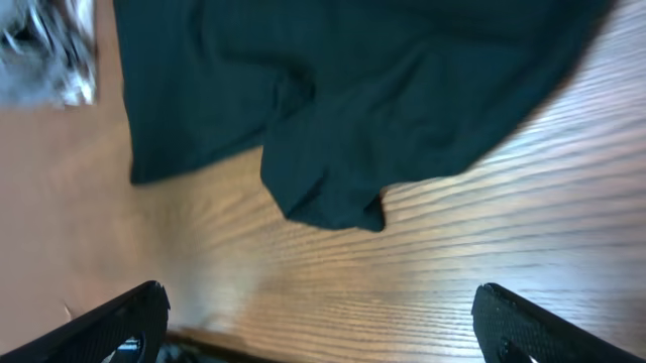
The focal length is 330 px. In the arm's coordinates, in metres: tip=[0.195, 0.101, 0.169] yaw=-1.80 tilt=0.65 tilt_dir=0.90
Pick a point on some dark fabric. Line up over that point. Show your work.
Dark fabric: at (378, 89)
Where the gripper would land: (460, 194)
Gap right in the image ≈ -0.065 m
Gap up in the image ≈ 0.078 m
Image right, in the arm's axes = (cos(yaw), sin(yaw)) = (cos(-1.80), sin(-1.80)) = (-0.227, -0.974)
Image up, in the arm's axes = (-sin(yaw), cos(yaw)) = (0.974, -0.227)
Move = gap right * image right + gap up * image up = -0.065 * (-0.227, -0.974) + 0.078 * (0.974, -0.227) = (0.091, 0.046) m
Target = tip + move = (0.195, 0.101) + (0.091, 0.046) = (0.286, 0.147) m
Length of the move = sqrt(0.091^2 + 0.046^2) = 0.102 m
Already lined up (within 0.02 m)? 0.102 >= 0.02, so no
